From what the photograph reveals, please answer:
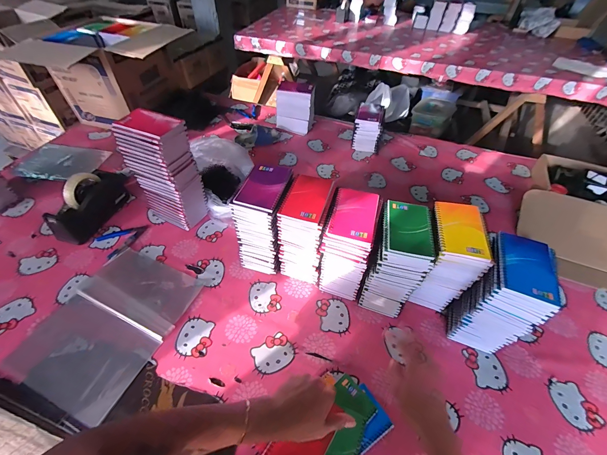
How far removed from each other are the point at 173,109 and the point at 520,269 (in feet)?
4.082

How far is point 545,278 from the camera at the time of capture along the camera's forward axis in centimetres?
46.6

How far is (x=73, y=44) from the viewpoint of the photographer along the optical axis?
1.163 m

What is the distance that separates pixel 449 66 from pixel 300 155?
142.4cm

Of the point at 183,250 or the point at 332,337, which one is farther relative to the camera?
the point at 183,250

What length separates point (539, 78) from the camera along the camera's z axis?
171.9cm

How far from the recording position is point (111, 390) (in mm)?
540

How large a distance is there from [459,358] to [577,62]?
231.8 cm

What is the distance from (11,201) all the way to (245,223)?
32.26 inches

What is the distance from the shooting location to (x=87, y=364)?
0.569 metres

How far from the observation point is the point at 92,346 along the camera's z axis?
59.1 centimetres

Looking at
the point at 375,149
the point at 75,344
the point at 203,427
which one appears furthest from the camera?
the point at 375,149

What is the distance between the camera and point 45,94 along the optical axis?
1.972m

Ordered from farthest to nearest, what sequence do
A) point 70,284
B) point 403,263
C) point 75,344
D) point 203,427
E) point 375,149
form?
point 375,149 → point 70,284 → point 75,344 → point 403,263 → point 203,427

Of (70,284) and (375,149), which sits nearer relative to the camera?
(70,284)

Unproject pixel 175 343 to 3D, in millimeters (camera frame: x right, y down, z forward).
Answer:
(-268, 242, 597)

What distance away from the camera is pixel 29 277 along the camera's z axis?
70.1 cm

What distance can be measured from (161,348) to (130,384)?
0.251ft

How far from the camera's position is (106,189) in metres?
0.799

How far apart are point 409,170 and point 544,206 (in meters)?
0.402

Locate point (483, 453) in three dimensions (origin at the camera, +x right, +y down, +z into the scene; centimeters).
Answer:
(31.2, 39.1, 49.4)

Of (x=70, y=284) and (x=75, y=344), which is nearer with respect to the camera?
(x=75, y=344)

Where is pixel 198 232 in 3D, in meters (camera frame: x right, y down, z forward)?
(-0.297, 0.013, 0.804)
